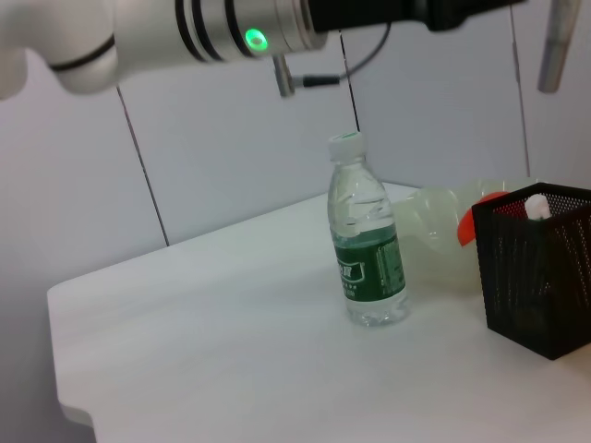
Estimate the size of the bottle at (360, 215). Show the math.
Physical span: about 18.0 cm
Edges: (345, 135), (381, 323)
Span in pixels = sqrt((381 - 345)^2 + (323 - 135)^2) = 191 px
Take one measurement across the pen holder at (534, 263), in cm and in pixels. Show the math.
Physical span: about 13.3 cm
Edges: (531, 185), (531, 350)
Span in pixels = 350 - 185 = 165 px
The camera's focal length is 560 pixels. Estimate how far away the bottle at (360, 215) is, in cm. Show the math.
Distance = focal length * physical span / span in pixels = 560 * 18.0 / 191 = 52.8 cm
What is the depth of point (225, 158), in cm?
96.8
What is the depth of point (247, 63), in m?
0.947
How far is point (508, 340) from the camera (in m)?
0.465
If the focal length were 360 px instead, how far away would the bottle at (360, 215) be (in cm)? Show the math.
Distance = focal length * physical span / span in pixels = 360 * 18.0 / 191 = 33.9 cm
